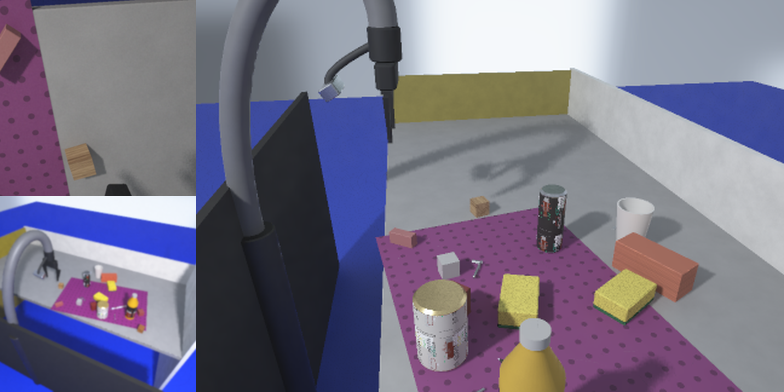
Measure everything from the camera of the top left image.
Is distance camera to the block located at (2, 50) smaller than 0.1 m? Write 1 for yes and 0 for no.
0
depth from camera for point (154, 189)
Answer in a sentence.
Point (154, 189) has a depth from the camera of 0.50 m.
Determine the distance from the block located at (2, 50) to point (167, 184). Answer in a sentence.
The block located at (2, 50) and point (167, 184) sit about 0.38 m from each other.
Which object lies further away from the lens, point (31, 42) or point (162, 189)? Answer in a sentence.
Of point (31, 42) and point (162, 189), the more distant from the viewpoint is point (162, 189).
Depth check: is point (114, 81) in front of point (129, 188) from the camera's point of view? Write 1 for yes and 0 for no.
1
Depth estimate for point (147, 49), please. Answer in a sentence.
As far as I can tell, point (147, 49) is 0.36 m from the camera.
